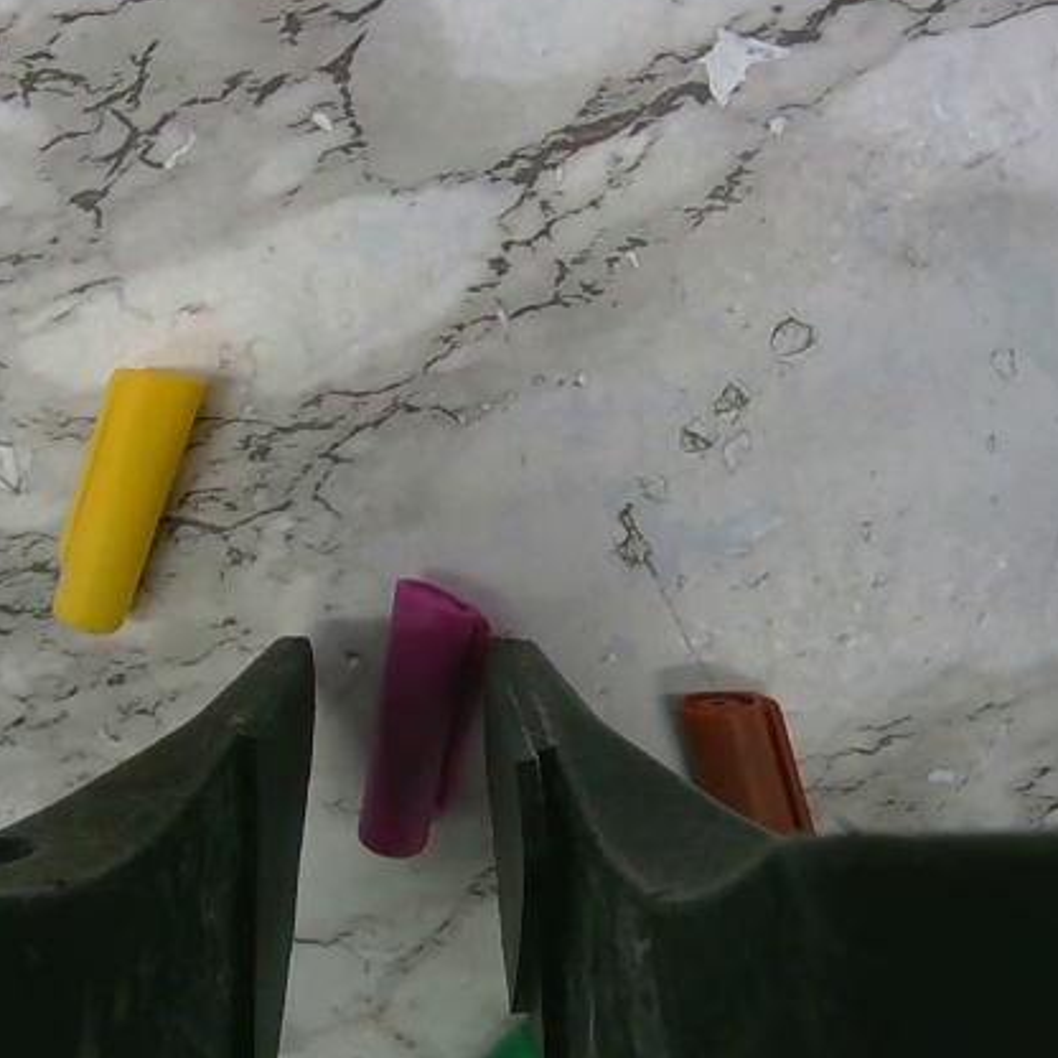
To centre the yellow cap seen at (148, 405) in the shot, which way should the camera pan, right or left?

left

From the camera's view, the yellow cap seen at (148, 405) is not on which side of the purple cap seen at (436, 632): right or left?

right

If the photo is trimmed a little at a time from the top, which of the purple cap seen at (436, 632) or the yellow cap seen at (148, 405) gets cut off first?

the yellow cap

